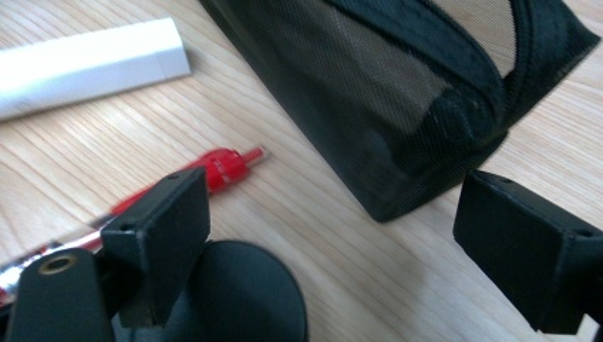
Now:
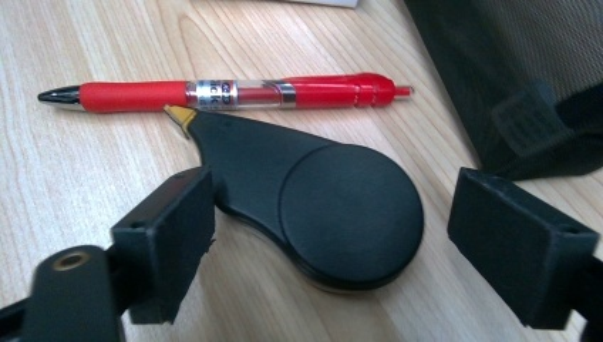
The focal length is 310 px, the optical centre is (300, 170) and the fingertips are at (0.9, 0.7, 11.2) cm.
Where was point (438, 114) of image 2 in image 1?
[310, 164]
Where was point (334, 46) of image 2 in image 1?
[178, 127]
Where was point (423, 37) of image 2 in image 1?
[265, 84]
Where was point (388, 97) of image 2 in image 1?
[243, 169]
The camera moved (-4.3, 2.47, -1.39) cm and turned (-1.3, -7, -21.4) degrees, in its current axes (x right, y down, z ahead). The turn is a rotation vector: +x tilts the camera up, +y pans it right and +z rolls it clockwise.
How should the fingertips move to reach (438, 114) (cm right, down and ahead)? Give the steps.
In image 1: (310, 164)
Lens distortion: small
Without the rotation = (310, 164) rotated by (1.3, 7, 21.4) degrees = (350, 168)
Parallax in x = 350 − 438 = -88 px
Pixels from centre = 350 − 300 = 50 px
Depth = (focal length × move right − pixels from centre × move ahead) ÷ parallax = (310 × (-4.3) − 50 × (-1.39)) ÷ (-88) = (-1333 − (-69.5)) ÷ (-88) = -1263.5 ÷ (-88) = 14.4 cm
Right of the camera = (x − centre x) × depth ÷ focal length = (438 − 300) × 14.4 ÷ 310 = 6.4 cm
Down from the camera = (y − centre y) × depth ÷ focal length = (114 − 170) × 14.4 ÷ 310 = -2.6 cm
Offset = (right, down, depth) − fingertips = (6.4, -2.6, 14.4) − (0.9, 0.7, 11.2) = (5.5, -3.3, 3.2) cm
Is that point where the fingertips would close? no
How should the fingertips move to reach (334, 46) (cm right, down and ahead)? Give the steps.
In image 1: (178, 127)
Lens distortion: small
Without the rotation = (178, 127) rotated by (1.3, 7, 21.4) degrees = (243, 88)
Parallax in x = 243 − 334 = -91 px
Pixels from centre = 243 − 300 = -57 px
Depth = (focal length × move right − pixels from centre × move ahead) ÷ parallax = (310 × (-4.3) − (-57) × (-1.39)) ÷ (-91) = (-1333 − 79.23) ÷ (-91) = -1412.23 ÷ (-91) = 15.5 cm
Right of the camera = (x − centre x) × depth ÷ focal length = (334 − 300) × 15.5 ÷ 310 = 1.7 cm
Down from the camera = (y − centre y) × depth ÷ focal length = (46 − 170) × 15.5 ÷ 310 = -6.2 cm
Offset = (right, down, depth) − fingertips = (1.7, -6.2, 15.5) − (0.9, 0.7, 11.2) = (0.8, -6.9, 4.3) cm
Is that point where the fingertips would close? no
